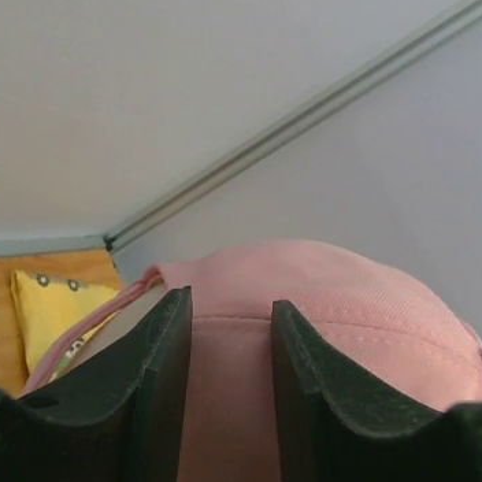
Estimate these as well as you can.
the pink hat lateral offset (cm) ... right 4.2
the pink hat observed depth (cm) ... 15.1
